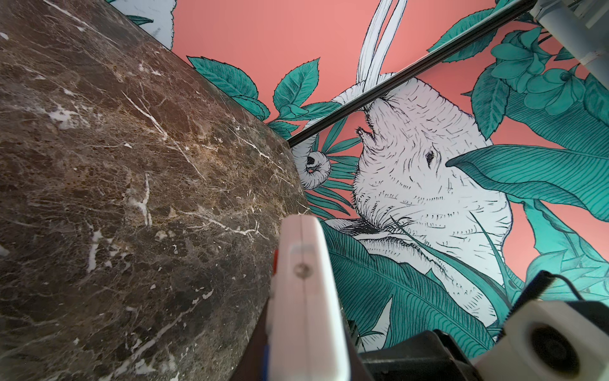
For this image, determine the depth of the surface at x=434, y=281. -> 71.0 cm
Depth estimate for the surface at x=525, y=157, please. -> 65.7 cm
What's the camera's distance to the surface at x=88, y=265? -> 20.6 cm
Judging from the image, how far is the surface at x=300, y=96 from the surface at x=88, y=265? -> 71.5 cm
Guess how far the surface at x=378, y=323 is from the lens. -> 76.0 cm
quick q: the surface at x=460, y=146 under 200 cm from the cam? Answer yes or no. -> yes
